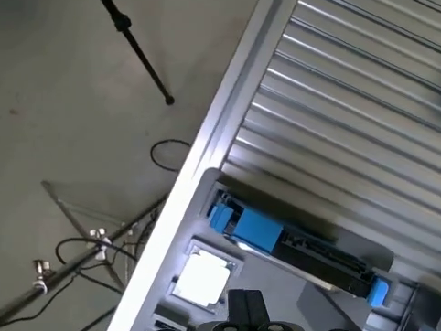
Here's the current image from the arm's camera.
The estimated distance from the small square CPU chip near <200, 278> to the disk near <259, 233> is 16.0 cm.
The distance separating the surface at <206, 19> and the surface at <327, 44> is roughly 94.6 cm.
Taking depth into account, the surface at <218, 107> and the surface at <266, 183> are 9.4 cm apart.
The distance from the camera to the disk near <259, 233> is 21.6 cm.
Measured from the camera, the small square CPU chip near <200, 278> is 35.3 cm away.
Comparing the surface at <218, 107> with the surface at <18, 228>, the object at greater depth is the surface at <18, 228>.
